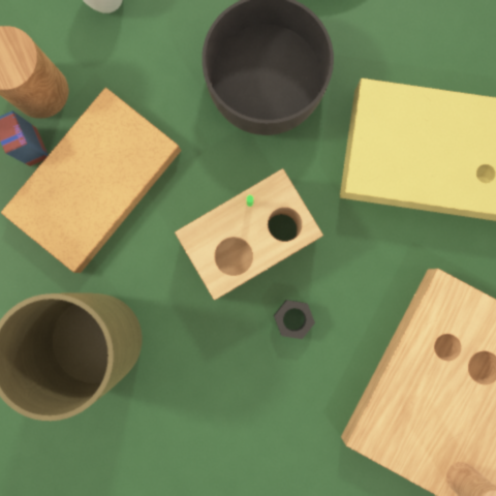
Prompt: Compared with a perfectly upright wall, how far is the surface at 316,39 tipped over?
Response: 3 degrees

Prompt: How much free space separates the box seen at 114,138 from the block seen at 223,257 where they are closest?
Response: 5.2 centimetres

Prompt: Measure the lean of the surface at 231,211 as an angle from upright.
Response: 90 degrees

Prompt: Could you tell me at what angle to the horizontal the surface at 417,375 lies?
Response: 0 degrees

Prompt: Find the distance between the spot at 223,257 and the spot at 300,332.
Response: 9.5 centimetres

